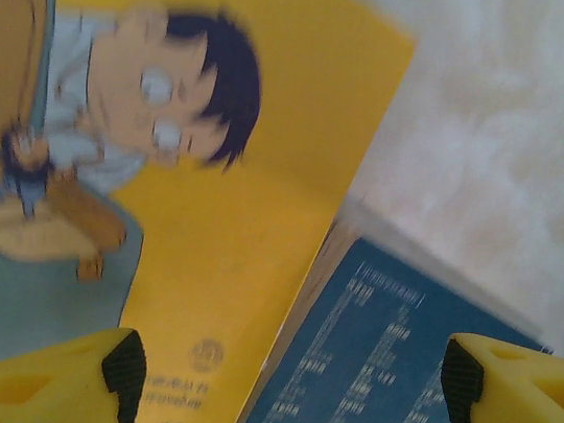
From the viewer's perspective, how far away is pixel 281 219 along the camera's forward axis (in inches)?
4.67

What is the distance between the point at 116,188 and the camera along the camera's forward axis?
0.103 m

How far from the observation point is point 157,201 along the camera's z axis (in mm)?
107

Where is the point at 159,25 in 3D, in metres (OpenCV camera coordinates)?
(-0.030, -0.045, 0.098)

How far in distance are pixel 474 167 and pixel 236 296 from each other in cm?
10.3

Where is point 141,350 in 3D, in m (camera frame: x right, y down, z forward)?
(-0.032, 0.032, 0.095)

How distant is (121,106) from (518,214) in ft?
0.515

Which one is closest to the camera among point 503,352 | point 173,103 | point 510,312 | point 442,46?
point 503,352

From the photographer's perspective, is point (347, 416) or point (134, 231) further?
point (347, 416)

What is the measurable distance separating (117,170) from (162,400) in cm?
6.7

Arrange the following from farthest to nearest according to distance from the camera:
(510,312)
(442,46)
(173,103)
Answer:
(510,312), (442,46), (173,103)

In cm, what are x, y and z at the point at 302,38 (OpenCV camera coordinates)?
(0.5, -4.6, 10.8)

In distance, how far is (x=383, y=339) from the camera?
146 millimetres

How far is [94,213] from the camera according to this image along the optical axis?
10.3 centimetres

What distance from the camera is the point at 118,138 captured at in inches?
3.96

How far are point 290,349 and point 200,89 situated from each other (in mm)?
84

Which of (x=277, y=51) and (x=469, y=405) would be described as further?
(x=277, y=51)

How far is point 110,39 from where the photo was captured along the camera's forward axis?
3.75 inches

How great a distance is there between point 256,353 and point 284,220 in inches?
1.69

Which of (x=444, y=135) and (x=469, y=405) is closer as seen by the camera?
(x=469, y=405)

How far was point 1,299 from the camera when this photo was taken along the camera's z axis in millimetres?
101

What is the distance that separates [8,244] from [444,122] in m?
0.139

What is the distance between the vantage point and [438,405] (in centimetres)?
16.6
